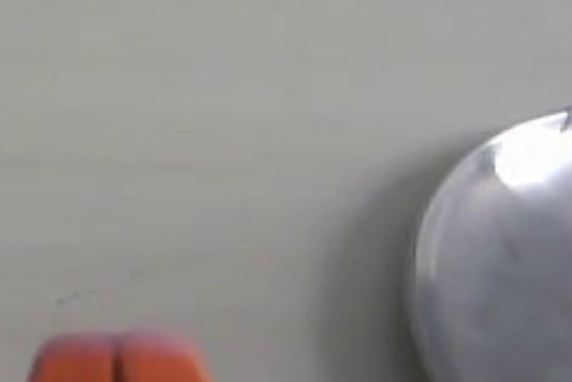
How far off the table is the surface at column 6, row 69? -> 0.0 inches
